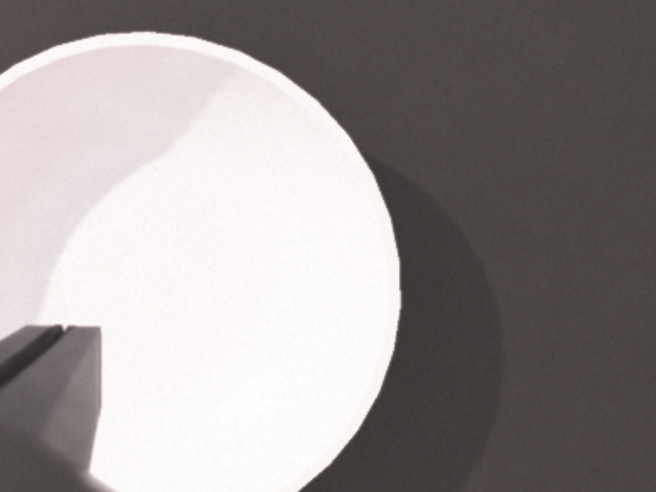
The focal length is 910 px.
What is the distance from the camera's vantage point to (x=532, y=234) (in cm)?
27.8

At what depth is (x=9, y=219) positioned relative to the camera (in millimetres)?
257

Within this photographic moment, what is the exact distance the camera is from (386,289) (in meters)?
0.243

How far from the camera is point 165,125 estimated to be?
0.258m

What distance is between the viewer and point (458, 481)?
0.939ft

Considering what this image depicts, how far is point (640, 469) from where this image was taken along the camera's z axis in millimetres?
290

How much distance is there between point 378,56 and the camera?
0.269 m

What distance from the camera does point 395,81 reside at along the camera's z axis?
0.270 metres

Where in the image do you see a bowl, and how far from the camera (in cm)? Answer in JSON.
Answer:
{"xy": [168, 256], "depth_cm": 26.7}
